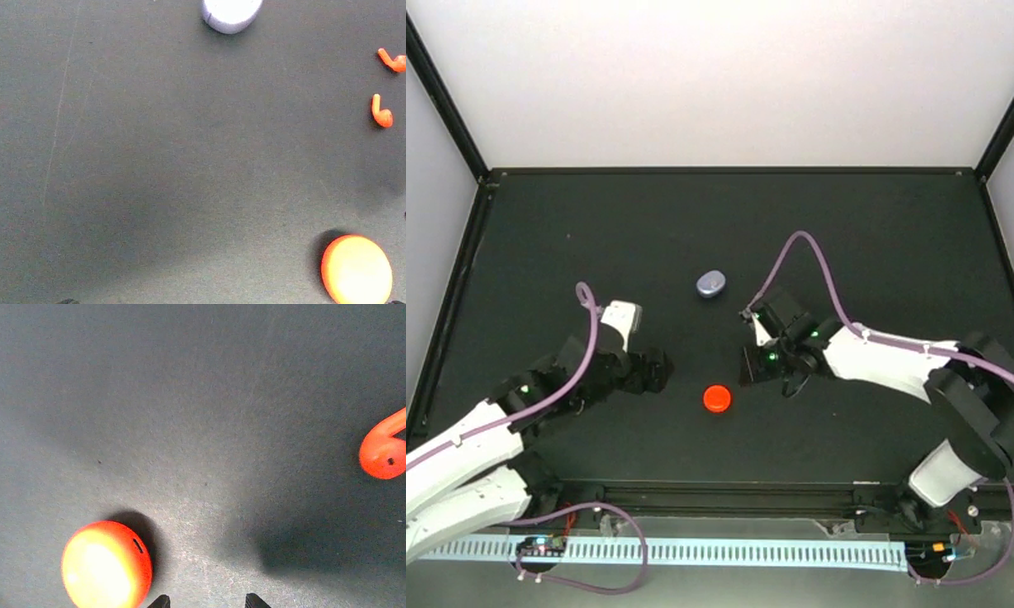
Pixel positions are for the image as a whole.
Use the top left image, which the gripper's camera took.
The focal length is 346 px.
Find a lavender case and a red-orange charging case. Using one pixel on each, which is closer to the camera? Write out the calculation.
Lavender case: pixel (232, 2), depth ≈ 29.3 cm
Red-orange charging case: pixel (357, 272), depth ≈ 22.7 cm
Comparison: 22.7 < 29.3
Answer: red-orange charging case
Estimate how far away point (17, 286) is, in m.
0.20
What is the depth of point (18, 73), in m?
0.25
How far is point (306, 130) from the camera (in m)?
0.29
